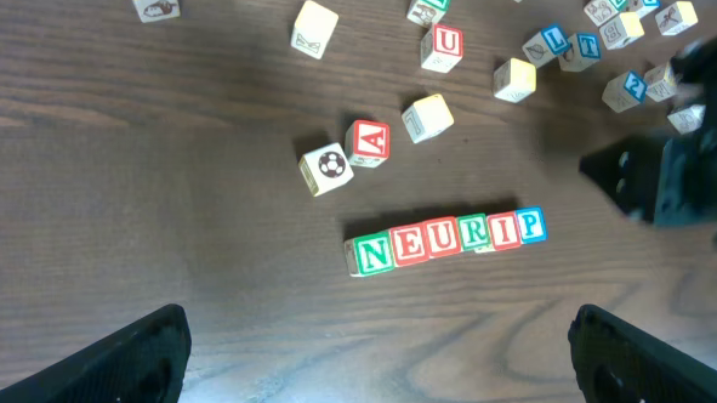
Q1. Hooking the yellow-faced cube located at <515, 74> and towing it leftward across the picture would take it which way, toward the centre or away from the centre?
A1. toward the centre

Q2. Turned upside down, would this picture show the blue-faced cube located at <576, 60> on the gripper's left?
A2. yes

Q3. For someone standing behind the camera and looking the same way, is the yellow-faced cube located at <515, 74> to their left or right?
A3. right

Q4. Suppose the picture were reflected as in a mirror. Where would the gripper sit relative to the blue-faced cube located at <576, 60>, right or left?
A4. right

